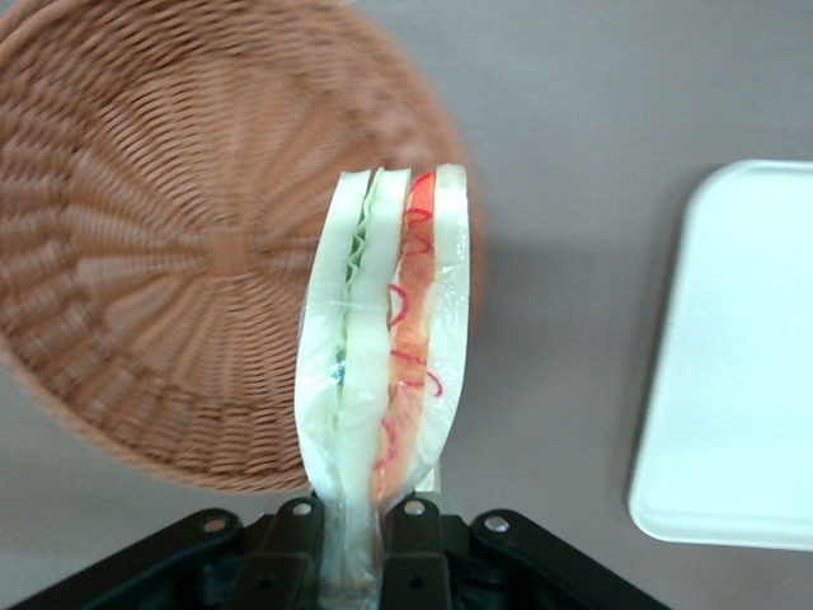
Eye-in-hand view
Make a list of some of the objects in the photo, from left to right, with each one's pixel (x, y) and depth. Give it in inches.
- brown wicker basket: [169, 169]; 11.4 in
- white plastic tray: [725, 456]; 13.6 in

